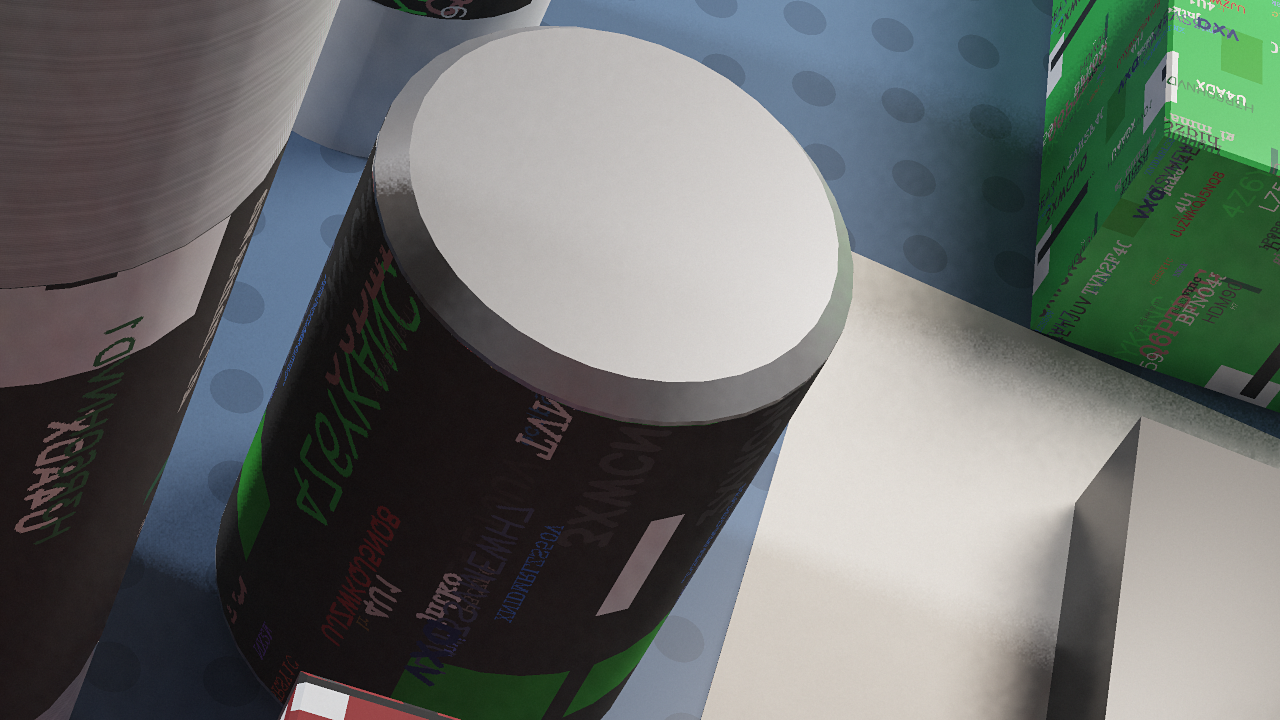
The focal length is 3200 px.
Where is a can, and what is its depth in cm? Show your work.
Location: (531, 378)
Endpoints: (307, 309), (746, 488)
Size in the image = sqrt((746 - 307)^2 + (488 - 309)^2) = 474 px
Actual size ≈ 7.2 cm
Distance from the camera = focal length * actual size / size in the image = 3200 * 7.2 / 474 = 48.6 cm
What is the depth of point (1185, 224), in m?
0.61
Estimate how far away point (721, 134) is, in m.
0.48
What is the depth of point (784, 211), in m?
0.47
